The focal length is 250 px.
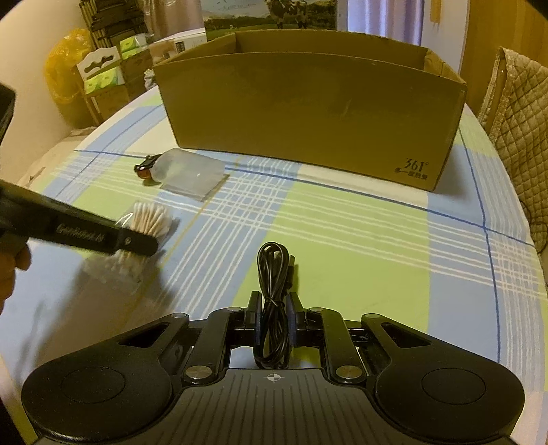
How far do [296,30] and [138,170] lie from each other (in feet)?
1.066

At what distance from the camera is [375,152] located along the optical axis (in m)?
0.234

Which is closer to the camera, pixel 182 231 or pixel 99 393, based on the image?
pixel 99 393

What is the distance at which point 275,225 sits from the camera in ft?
0.759

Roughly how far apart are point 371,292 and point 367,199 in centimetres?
10.3

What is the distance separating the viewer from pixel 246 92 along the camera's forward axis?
22.9cm

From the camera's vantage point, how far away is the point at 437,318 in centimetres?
16.1

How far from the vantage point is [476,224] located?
8.35 inches

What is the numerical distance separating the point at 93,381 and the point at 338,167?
10.83 inches

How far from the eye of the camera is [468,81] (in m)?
0.394

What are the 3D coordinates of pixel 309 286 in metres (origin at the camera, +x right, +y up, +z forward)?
(0.026, -0.038, 0.190)

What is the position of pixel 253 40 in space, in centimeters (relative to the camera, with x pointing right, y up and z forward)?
(-3.7, 34.0, 34.6)

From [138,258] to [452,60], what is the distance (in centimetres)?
80.5

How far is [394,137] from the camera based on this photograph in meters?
0.213

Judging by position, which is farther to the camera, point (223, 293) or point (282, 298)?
point (223, 293)

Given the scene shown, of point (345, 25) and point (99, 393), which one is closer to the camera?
point (99, 393)

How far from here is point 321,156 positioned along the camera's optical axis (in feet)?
0.868
